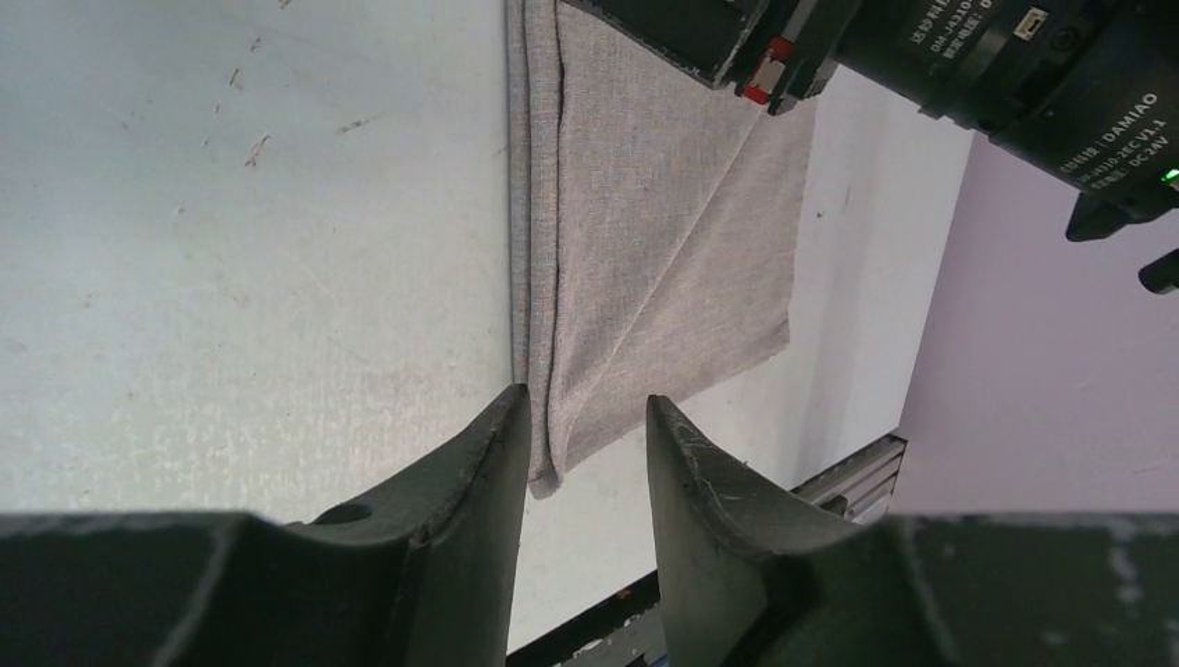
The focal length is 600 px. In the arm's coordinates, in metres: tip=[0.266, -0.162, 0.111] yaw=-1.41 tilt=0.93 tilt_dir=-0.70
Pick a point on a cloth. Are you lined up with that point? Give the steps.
Cloth: pixel (661, 173)
Spot straight below the gripper: (384, 318)
Offset right in the picture ~ 0.153 m
Offset up in the picture ~ 0.045 m
Picture right, in the arm's axes = (cos(yaw), sin(yaw)) = (cos(-1.41), sin(-1.41)) = (0.160, -0.987)
Picture up, in the arm's axes = (-sin(yaw), cos(yaw)) = (0.987, 0.160)
Move = offset right * picture right + offset up * picture up = 0.153 * (0.160, -0.987) + 0.045 * (0.987, 0.160) = (0.069, -0.144) m
Target = tip + move = (0.266, -0.162) + (0.069, -0.144) = (0.335, -0.306) m
Length of the move = sqrt(0.069**2 + (-0.144)**2) = 0.160 m
Lined up (within 0.02 m)? 0.160 >= 0.02, so no
